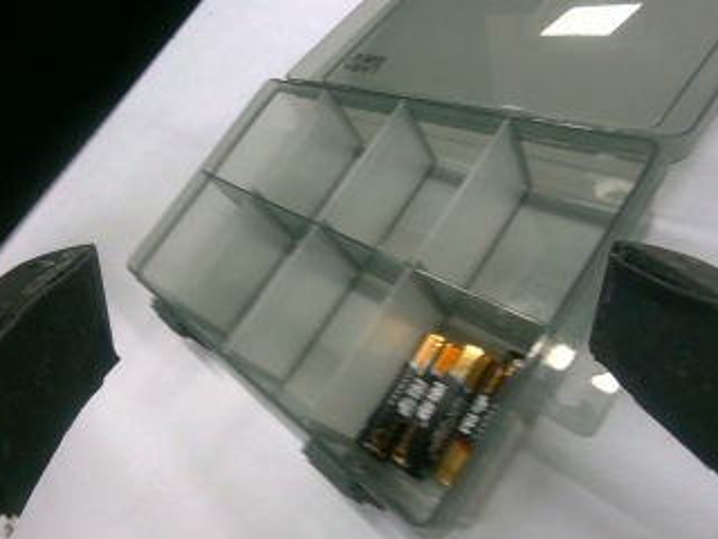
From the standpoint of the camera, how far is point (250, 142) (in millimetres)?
261

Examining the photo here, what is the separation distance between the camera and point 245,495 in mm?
199

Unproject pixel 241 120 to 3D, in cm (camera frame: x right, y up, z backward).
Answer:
(-6.5, 8.3, -26.5)

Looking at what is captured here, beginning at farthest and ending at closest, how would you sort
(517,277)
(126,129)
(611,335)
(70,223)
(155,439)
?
(126,129)
(70,223)
(155,439)
(517,277)
(611,335)

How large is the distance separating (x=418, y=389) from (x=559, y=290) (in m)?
0.063

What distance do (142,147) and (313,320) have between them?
0.261 meters

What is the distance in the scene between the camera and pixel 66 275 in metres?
0.071

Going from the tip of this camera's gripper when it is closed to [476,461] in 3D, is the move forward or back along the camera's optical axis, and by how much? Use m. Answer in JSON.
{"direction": "forward", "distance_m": 0.019}

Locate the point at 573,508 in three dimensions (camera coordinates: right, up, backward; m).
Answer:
(0.064, -0.072, -0.152)

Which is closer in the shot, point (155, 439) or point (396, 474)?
point (396, 474)

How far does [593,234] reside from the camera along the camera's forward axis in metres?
0.188

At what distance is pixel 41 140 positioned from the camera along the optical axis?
1.422 feet

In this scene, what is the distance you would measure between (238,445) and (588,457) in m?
0.137

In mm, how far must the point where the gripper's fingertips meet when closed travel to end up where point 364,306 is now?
104

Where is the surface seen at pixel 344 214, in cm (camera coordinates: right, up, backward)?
(-0.7, 2.3, -20.5)

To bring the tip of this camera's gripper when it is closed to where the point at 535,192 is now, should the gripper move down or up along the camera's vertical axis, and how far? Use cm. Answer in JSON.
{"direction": "up", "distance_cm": 3.8}

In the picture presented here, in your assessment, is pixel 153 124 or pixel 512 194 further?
pixel 153 124

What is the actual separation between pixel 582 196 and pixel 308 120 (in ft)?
0.416

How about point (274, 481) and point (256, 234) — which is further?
point (256, 234)

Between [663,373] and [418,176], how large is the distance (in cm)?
16.5

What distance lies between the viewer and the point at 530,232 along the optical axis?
0.199 meters

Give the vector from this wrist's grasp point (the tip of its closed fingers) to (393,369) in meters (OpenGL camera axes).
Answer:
(0.014, -0.030, -0.067)

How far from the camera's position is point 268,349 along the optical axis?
198 mm

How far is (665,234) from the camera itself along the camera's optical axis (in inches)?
7.04

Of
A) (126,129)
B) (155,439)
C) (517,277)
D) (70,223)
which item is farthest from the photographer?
(126,129)

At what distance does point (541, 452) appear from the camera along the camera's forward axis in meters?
0.162

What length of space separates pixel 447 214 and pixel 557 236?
5.1 centimetres
